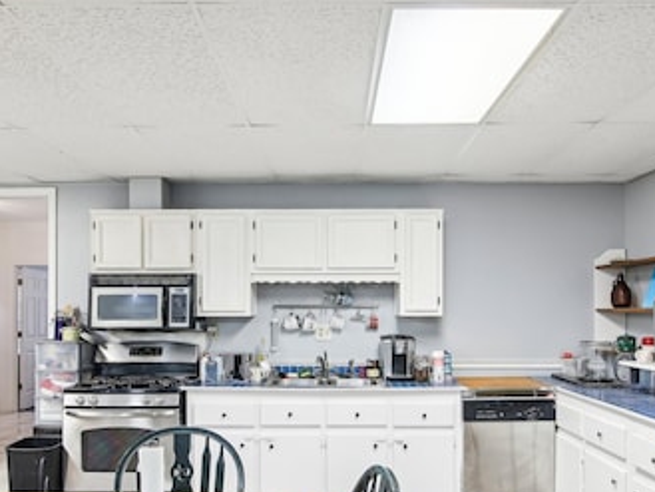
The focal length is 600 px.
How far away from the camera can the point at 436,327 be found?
4570 millimetres

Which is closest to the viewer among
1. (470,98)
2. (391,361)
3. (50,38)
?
(50,38)

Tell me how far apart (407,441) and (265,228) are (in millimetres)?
1794

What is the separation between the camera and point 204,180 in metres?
4.57

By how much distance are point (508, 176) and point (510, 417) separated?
1.73 metres

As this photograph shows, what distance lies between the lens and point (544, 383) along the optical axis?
4130 millimetres

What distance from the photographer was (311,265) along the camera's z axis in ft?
14.2

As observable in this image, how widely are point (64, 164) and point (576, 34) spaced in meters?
3.27

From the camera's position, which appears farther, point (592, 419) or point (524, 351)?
point (524, 351)

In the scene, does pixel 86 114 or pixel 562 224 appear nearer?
pixel 86 114

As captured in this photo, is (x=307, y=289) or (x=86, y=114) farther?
(x=307, y=289)

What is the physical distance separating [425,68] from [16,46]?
1561 mm

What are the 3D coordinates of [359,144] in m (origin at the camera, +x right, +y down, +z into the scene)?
(0.19, -0.58, 3.58)

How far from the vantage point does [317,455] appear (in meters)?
3.85

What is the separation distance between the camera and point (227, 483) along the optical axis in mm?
3419

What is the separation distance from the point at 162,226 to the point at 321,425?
1.81 m

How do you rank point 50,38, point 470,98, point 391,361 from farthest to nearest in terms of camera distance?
point 391,361
point 470,98
point 50,38

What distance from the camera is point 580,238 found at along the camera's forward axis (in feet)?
15.2

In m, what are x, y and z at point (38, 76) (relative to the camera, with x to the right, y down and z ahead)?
(-1.19, -0.69, 2.56)

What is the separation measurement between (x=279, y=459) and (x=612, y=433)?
2.03m

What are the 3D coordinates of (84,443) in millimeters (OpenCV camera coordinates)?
(-1664, 1358, 3977)

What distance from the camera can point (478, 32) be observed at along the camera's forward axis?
87.2 inches

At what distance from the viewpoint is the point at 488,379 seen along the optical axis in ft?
14.4
